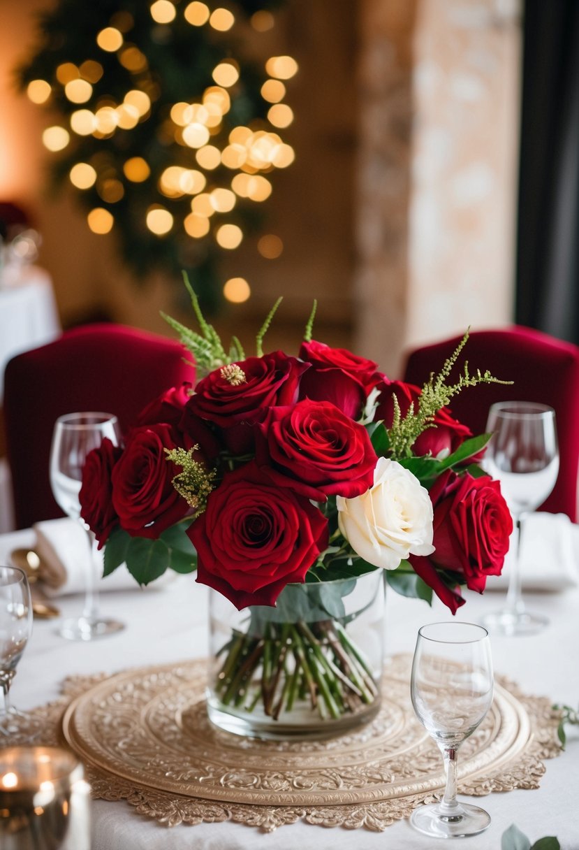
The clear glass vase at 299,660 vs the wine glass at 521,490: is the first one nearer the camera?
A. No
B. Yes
B
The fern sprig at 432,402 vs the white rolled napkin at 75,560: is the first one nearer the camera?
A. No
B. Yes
B
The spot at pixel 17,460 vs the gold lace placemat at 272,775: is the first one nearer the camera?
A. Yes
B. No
B
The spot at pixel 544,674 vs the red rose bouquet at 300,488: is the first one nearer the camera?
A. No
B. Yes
A
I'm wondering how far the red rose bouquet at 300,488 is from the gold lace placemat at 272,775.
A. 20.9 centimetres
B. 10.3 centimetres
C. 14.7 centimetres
A
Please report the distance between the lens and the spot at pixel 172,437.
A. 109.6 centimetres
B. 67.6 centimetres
A
